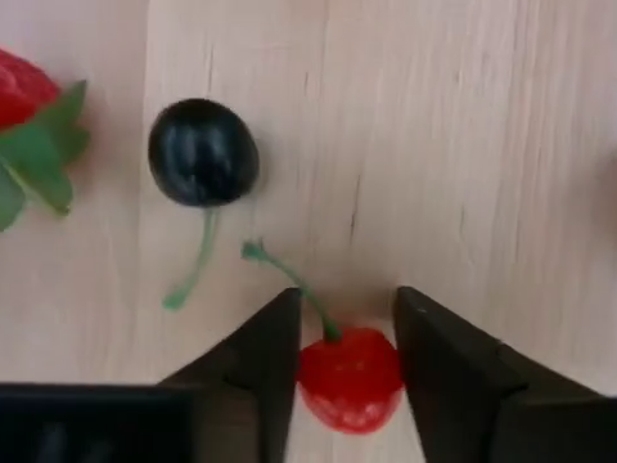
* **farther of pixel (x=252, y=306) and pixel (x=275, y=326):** pixel (x=252, y=306)
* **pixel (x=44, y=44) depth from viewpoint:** 11 cm
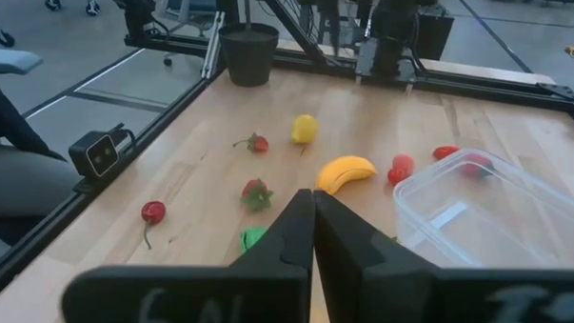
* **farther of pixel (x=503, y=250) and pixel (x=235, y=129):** pixel (x=235, y=129)
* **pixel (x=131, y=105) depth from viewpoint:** 214 cm
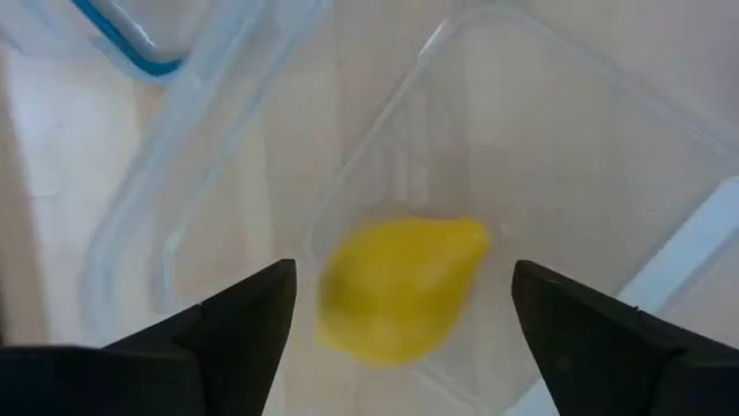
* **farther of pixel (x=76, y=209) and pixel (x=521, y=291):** pixel (x=76, y=209)
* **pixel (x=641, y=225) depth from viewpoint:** 12 cm
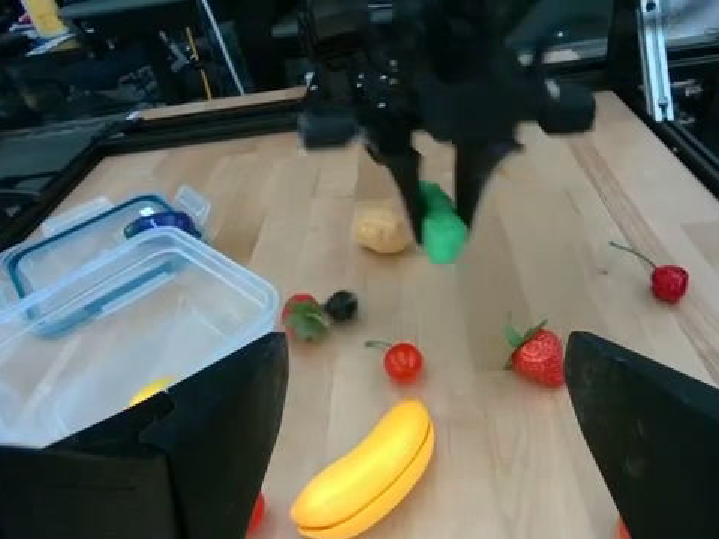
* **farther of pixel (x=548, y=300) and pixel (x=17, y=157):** pixel (x=17, y=157)
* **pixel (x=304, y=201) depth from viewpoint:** 52 cm
